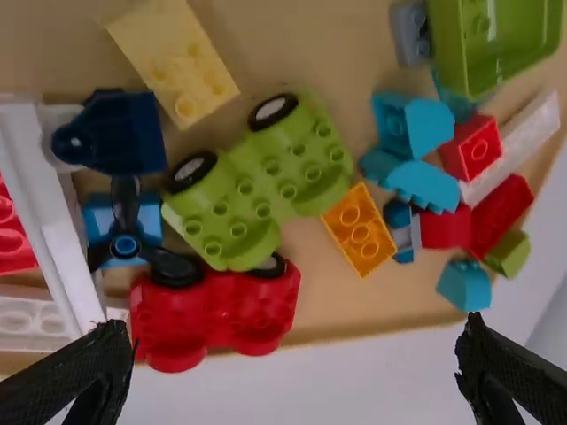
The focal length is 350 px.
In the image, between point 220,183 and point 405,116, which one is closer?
point 220,183

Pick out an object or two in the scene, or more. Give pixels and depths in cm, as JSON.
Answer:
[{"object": "pale yellow rectangular block", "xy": [173, 61], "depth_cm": 14.0}]

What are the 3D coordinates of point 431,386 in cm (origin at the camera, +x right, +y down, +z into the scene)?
(15.9, 19.2, 38.7)

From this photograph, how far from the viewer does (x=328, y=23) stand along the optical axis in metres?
0.178

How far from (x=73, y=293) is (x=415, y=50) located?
21.1cm

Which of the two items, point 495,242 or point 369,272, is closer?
point 369,272

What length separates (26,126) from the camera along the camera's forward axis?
0.120m

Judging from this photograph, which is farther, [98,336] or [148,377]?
[148,377]

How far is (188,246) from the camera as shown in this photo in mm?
196

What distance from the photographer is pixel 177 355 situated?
19.0 cm

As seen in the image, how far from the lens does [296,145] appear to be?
17.1cm

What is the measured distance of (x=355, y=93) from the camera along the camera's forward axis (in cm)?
20.0

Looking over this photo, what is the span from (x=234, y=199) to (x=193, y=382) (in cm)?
15.3

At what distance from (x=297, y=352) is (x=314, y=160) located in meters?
0.166

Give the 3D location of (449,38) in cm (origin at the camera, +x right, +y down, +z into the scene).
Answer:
(7.6, -8.5, 16.4)

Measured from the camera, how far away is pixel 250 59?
17.1 centimetres

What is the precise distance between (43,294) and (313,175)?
0.146 meters

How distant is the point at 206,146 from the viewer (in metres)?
0.180
